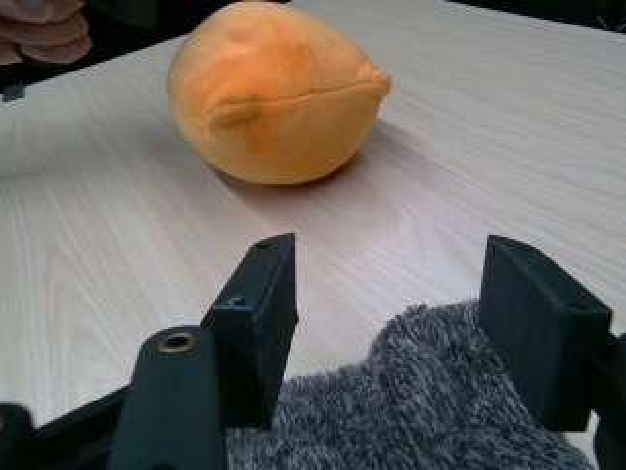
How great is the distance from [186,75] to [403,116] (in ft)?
0.58

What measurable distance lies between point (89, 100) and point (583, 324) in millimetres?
526

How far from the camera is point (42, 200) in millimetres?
339

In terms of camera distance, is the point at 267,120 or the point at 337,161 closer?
the point at 267,120

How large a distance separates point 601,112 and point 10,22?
40.6 centimetres

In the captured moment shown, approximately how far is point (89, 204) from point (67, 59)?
0.325 ft

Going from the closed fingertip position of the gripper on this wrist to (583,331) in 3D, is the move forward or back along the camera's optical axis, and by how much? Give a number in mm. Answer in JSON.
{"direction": "back", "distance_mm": 44}

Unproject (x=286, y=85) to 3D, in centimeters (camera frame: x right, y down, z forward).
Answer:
(-1.4, -8.0, 23.0)

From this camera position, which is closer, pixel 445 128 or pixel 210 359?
pixel 210 359

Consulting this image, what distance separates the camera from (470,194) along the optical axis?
0.26 m

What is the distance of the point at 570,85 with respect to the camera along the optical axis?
13.51 inches

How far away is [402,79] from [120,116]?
0.28m

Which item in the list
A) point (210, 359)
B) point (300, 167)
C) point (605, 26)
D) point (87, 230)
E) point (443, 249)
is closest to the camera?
point (210, 359)

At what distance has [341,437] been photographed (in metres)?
0.15

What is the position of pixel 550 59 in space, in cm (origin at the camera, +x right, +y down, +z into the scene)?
(22.6, -16.7, 38.5)

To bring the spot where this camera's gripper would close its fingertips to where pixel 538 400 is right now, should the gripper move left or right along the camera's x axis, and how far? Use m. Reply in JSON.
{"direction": "right", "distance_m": 0.023}

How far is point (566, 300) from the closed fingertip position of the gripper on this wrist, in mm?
49

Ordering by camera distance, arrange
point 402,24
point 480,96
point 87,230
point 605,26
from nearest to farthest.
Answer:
point 87,230 < point 480,96 < point 402,24 < point 605,26

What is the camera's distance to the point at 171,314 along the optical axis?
0.23 metres

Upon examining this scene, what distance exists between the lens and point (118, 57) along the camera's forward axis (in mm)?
579

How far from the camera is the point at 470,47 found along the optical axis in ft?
1.42

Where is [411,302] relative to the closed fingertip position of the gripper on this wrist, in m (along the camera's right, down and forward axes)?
(0.031, 0.027, 0.096)

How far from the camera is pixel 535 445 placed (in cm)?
13.3

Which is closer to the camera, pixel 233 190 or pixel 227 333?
pixel 227 333

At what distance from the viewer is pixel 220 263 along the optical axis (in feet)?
0.83

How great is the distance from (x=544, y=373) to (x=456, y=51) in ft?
1.42

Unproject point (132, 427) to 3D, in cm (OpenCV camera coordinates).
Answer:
(-2.2, 2.3, 5.3)
